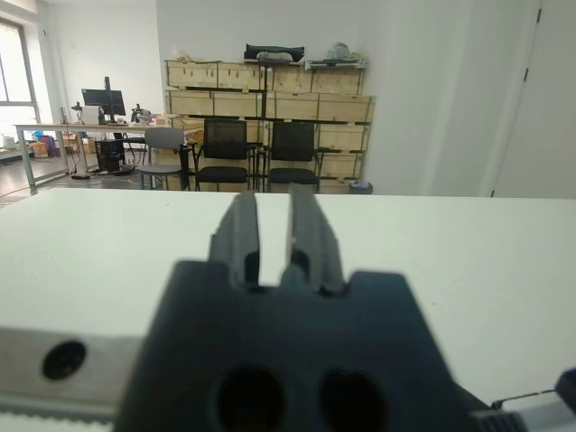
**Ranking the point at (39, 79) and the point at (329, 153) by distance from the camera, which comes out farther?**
The point at (39, 79)

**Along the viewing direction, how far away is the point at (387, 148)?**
~2.91 m

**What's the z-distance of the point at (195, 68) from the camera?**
~2.62 m

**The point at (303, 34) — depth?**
~2.71 m

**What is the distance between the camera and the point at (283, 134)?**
~2.65 m

